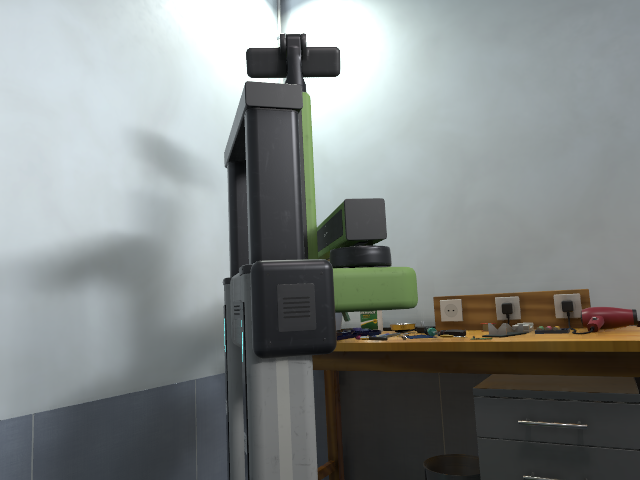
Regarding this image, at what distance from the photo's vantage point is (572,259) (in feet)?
6.188

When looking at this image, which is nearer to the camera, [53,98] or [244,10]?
[53,98]

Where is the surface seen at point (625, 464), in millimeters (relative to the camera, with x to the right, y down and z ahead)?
(778, 572, 1294)

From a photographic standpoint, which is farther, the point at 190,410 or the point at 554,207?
the point at 554,207

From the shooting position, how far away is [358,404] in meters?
2.249

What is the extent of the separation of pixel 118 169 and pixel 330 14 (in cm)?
142.2

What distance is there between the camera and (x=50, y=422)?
4.458ft

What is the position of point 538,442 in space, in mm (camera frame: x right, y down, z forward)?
(601, 557, 1397)

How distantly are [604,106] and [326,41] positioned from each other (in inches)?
50.82

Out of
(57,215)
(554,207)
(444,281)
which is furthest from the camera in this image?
(444,281)

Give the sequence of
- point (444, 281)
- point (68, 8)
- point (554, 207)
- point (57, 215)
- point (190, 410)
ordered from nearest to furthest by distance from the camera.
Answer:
point (57, 215) < point (68, 8) < point (190, 410) < point (554, 207) < point (444, 281)

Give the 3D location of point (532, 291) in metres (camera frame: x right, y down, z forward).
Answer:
(0.813, 0.197, 1.944)

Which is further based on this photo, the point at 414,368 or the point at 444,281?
the point at 444,281

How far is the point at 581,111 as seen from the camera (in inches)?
75.41

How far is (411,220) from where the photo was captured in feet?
7.240

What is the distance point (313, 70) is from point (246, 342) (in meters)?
0.831

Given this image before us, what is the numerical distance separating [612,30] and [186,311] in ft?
6.181

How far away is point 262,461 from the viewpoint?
850 millimetres

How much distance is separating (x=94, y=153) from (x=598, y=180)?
1.747 m

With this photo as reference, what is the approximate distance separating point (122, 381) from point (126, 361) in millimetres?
61

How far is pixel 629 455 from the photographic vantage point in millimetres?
1291

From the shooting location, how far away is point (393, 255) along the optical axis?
223.3 cm

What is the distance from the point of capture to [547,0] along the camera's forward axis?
6.597 ft
